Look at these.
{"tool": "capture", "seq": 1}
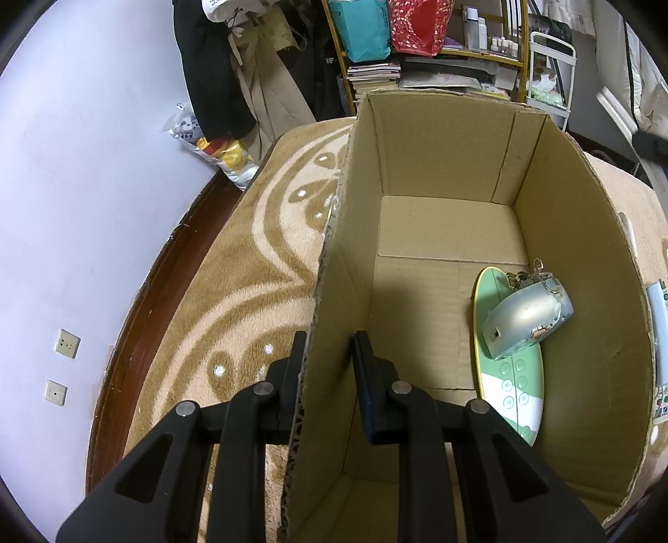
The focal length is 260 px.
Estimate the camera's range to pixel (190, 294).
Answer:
265 mm
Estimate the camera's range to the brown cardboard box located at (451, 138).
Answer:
157 mm
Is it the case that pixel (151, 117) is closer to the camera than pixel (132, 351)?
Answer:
Yes
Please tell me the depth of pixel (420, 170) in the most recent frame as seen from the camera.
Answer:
192 mm
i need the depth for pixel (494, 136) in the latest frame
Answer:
142 mm
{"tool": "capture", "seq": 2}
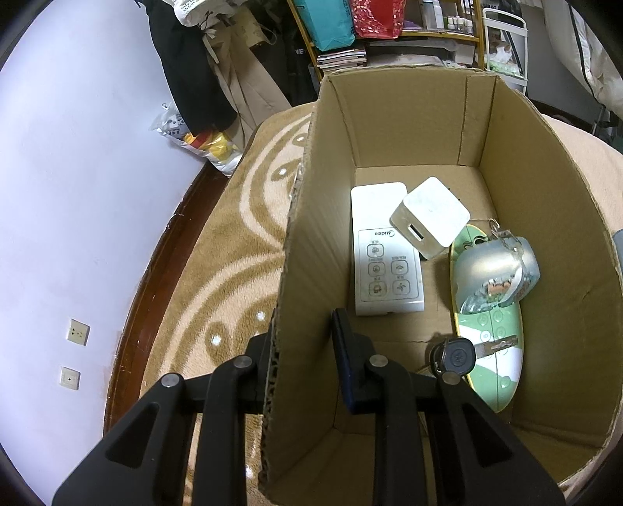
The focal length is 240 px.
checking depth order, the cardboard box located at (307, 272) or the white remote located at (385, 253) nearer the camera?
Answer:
The cardboard box
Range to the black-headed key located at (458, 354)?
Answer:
117 mm
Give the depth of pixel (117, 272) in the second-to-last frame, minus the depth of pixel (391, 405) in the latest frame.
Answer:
654 mm
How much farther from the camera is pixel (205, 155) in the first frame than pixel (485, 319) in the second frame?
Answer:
707 mm
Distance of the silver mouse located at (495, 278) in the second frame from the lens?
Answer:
102 mm
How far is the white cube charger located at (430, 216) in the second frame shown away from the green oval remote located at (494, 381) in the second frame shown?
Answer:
123 mm
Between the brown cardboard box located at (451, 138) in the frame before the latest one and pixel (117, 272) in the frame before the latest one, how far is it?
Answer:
1039 mm
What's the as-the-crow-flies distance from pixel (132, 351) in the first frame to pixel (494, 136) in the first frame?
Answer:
1214 mm
